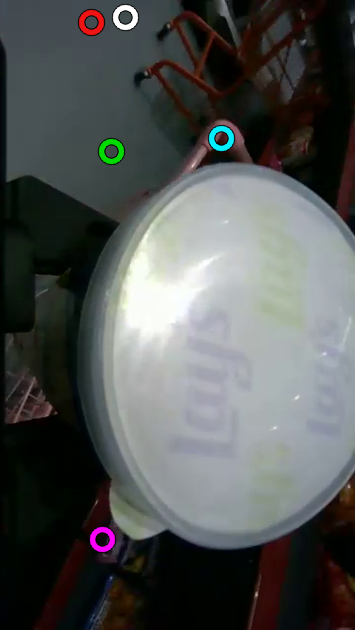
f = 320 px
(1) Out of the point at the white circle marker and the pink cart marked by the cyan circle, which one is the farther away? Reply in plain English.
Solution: It would be the point at the white circle marker.
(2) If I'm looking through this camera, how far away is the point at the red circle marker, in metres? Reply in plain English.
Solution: About 1.39 m from the camera.
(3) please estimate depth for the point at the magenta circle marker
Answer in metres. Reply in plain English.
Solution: Its depth is about 0.71 m.
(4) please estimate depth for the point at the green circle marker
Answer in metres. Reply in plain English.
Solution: It's roughly 1.43 m from the lens.
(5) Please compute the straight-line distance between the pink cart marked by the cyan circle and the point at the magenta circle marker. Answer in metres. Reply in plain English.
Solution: They're about 0.84 m apart.
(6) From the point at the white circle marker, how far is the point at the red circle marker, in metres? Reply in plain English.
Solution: Around 0.25 m, point to point.
